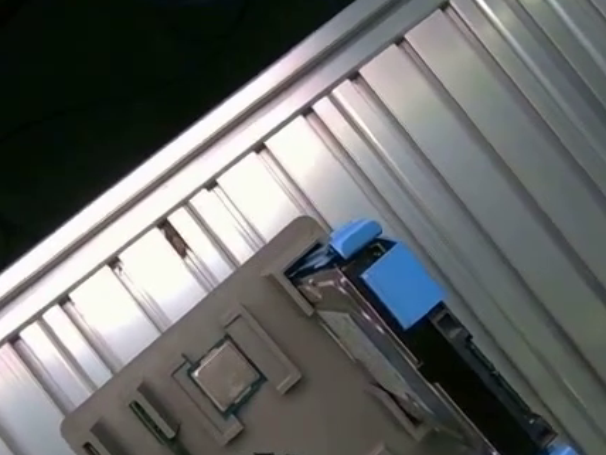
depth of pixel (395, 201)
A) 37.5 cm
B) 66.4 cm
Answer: A) 37.5 cm
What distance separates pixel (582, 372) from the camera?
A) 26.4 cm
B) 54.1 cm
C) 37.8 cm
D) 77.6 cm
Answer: C) 37.8 cm
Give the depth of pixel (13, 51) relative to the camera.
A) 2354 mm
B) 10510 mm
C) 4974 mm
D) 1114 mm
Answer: D) 1114 mm
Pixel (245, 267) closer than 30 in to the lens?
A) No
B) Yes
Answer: B) Yes
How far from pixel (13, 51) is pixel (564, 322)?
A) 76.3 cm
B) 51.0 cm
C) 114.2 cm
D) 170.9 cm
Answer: C) 114.2 cm
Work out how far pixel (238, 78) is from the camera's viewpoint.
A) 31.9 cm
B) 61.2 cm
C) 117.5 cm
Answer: C) 117.5 cm
